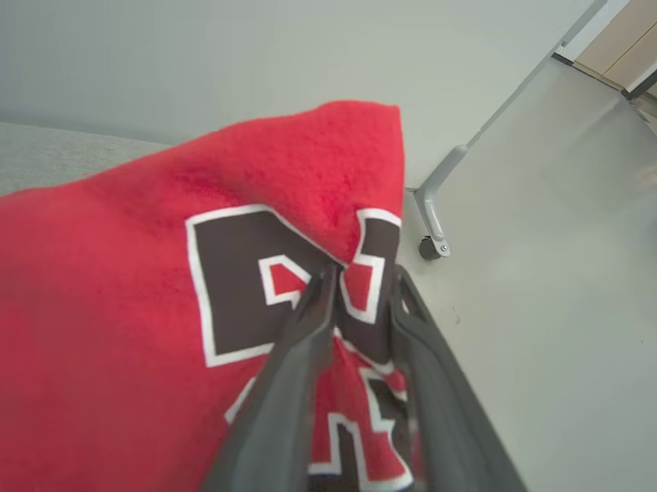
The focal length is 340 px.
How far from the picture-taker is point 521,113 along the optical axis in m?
1.68

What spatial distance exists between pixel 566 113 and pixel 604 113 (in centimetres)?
69.4

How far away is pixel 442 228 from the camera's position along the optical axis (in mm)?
968

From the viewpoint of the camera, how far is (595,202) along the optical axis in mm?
1455

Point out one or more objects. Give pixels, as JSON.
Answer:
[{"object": "jersey", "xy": [82, 287]}]

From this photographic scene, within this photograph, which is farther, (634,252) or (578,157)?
(578,157)

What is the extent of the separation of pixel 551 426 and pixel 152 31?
1062 mm

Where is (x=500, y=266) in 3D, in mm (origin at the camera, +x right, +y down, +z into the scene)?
(510, 60, 970)

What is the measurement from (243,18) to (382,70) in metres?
0.23

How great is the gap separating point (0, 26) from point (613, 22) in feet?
11.96

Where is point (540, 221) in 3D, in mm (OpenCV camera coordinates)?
(779, -92, 1191)

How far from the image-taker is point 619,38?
2.54m

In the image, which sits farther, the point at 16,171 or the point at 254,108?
the point at 254,108

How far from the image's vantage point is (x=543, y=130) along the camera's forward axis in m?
1.67

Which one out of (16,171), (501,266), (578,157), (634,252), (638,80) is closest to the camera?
(16,171)

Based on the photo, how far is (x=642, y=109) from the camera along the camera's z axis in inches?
111.74

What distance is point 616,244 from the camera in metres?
1.32

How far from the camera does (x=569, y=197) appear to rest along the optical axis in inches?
54.48
